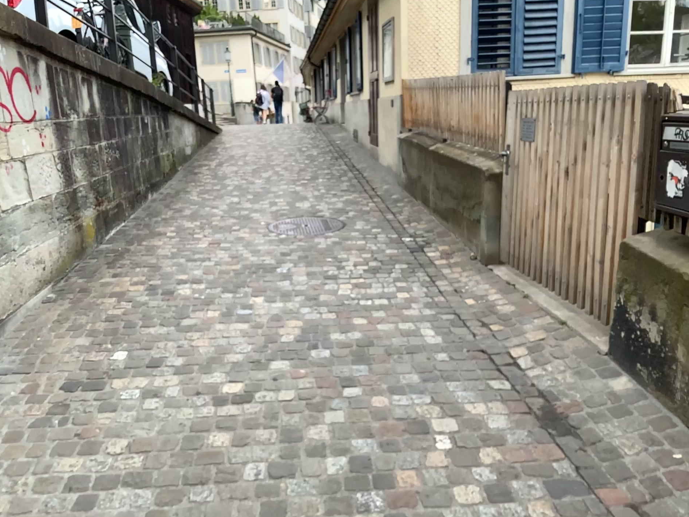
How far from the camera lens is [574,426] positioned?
7.86 ft

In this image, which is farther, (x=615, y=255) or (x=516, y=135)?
(x=516, y=135)

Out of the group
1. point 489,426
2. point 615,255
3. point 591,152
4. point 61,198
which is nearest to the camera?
point 489,426

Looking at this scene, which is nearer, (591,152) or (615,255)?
(615,255)

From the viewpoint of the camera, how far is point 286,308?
143 inches

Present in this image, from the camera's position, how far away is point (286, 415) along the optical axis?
2485 millimetres

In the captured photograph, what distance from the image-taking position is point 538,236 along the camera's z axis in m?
3.66

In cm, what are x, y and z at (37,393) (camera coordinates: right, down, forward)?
(-137, 60, 262)

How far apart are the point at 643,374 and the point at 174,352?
221cm

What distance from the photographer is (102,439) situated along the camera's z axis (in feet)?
7.54

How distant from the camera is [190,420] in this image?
2.43m

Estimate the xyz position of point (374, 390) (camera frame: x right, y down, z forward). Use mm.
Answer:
(137, 603, 2690)

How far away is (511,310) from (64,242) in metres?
3.08

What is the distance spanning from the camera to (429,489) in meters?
2.05

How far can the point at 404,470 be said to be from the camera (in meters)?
2.15

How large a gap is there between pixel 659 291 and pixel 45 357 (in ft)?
9.39

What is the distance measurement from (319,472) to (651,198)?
177 centimetres

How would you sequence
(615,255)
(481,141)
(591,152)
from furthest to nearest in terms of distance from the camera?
(481,141)
(591,152)
(615,255)

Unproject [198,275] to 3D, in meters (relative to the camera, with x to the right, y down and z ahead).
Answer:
(-1.04, 0.12, 4.21)

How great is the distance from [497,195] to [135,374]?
264 cm

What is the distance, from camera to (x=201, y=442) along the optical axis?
2288 mm

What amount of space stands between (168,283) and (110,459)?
1.97m

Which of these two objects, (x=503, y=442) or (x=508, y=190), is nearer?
(x=503, y=442)
